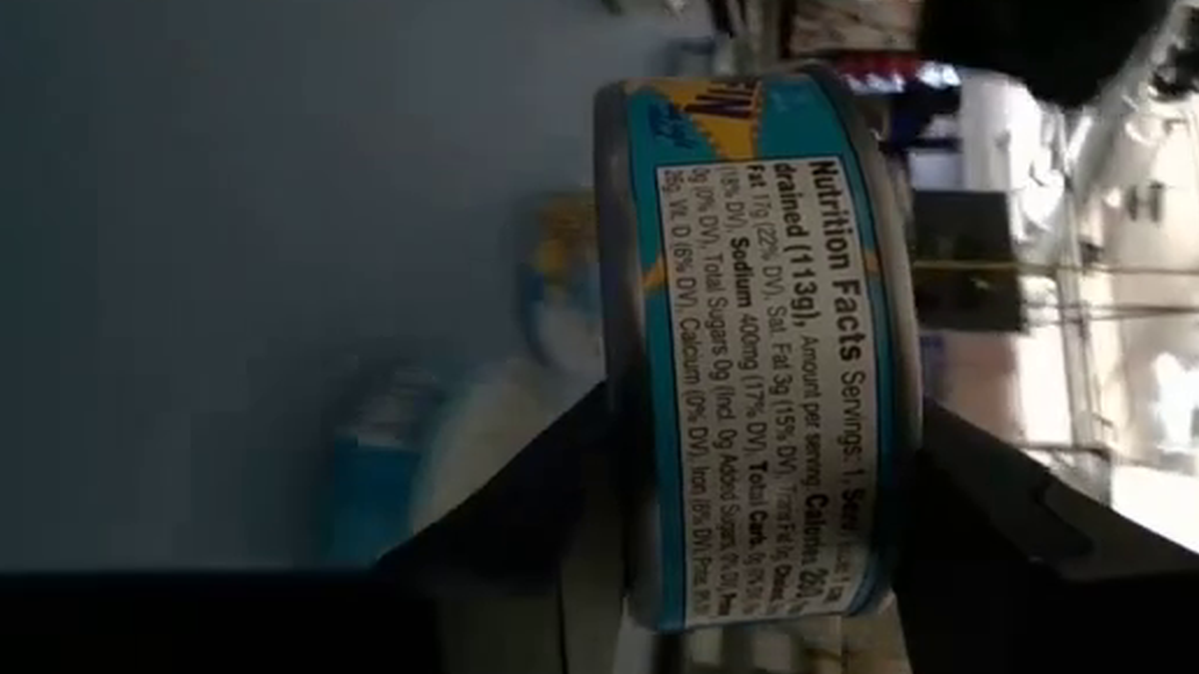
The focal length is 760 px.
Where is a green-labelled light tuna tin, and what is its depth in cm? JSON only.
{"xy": [760, 333], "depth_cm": 8.0}
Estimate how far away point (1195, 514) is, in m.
3.226
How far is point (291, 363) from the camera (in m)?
0.188
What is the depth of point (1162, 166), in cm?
354.4
